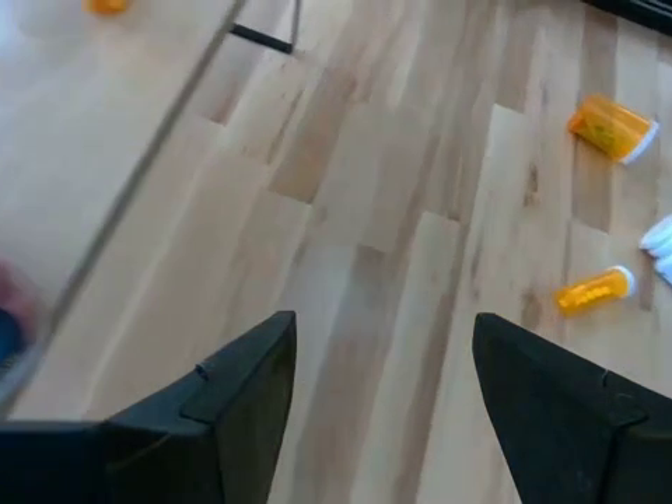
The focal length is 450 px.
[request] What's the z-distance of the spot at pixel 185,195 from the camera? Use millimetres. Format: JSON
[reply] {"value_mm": 357}
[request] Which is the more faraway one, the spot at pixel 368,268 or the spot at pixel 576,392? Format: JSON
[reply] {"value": "spot at pixel 368,268"}
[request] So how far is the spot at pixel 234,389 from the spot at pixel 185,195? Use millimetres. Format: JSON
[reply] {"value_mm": 313}
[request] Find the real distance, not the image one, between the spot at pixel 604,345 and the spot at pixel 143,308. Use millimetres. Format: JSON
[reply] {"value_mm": 361}
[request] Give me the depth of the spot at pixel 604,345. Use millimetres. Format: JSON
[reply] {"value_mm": 364}
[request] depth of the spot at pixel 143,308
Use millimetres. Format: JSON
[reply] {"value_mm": 320}
